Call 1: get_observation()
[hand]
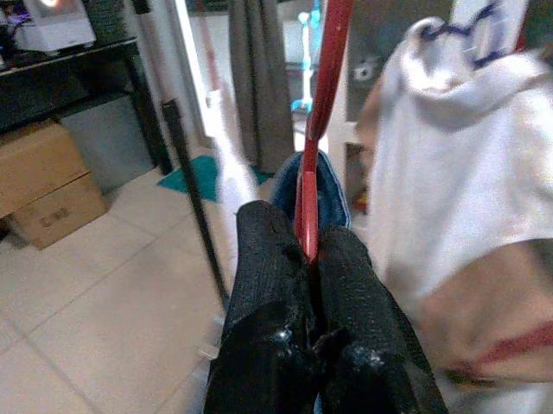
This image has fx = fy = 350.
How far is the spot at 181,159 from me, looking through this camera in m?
0.588

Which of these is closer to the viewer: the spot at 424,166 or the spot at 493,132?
spot at 493,132

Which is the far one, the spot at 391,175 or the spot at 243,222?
spot at 391,175

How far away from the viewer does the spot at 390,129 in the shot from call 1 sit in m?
0.462

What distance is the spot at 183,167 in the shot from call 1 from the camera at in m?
0.598

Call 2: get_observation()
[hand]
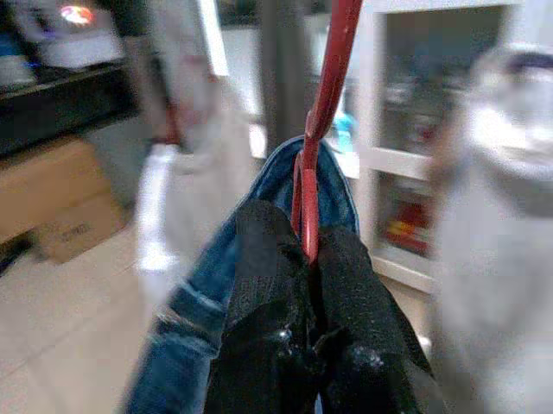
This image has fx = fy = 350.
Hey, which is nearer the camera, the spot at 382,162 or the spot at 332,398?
spot at 332,398

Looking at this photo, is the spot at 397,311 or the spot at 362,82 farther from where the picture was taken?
spot at 362,82

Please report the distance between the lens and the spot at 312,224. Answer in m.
0.084

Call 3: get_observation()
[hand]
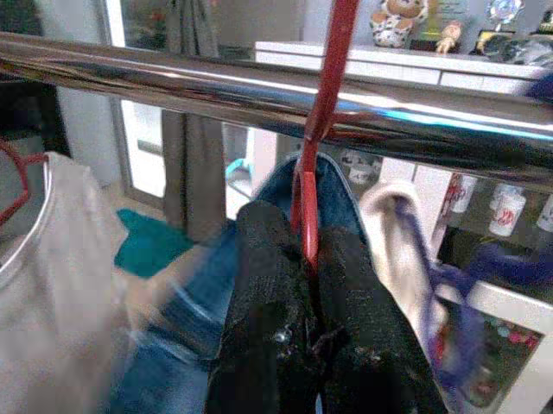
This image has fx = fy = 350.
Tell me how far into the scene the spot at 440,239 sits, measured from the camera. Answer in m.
0.742

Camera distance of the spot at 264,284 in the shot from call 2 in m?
0.065

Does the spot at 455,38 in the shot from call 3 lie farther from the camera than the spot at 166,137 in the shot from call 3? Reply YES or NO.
NO.

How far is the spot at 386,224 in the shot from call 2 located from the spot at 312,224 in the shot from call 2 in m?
1.064

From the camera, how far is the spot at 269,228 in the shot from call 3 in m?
0.086

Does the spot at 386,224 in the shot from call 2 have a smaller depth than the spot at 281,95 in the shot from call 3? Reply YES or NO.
NO.

